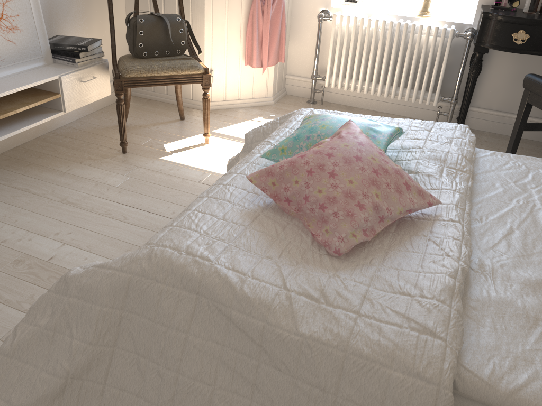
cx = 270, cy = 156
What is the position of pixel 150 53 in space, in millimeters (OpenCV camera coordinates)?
(-656, -561, 2544)

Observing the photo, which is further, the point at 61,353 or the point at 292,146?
the point at 292,146

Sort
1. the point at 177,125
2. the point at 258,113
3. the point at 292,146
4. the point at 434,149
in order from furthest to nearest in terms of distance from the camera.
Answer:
1. the point at 258,113
2. the point at 177,125
3. the point at 434,149
4. the point at 292,146

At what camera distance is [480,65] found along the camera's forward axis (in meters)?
2.80

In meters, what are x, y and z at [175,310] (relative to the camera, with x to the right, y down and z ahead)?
(-0.20, 0.33, 0.98)

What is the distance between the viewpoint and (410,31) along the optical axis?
10.1ft

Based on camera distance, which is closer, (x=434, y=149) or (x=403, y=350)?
(x=403, y=350)

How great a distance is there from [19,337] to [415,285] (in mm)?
888

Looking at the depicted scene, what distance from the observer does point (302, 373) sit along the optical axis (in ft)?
2.83

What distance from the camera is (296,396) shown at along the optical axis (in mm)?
871

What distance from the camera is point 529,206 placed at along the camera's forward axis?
138 centimetres

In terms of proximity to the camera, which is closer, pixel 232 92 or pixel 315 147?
pixel 315 147

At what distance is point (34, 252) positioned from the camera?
1.78m

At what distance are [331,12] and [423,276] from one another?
2679mm

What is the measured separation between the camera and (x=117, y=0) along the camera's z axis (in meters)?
3.09

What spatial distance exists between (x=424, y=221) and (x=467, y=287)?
209mm

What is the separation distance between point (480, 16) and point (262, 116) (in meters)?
1.51

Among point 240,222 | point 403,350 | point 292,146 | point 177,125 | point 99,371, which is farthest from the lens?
point 177,125

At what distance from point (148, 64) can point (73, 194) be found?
78cm

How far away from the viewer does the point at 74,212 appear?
2.03m

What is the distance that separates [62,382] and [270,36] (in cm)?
260

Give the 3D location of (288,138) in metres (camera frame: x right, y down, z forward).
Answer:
(0.05, -0.05, 1.44)

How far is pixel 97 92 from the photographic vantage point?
2598mm
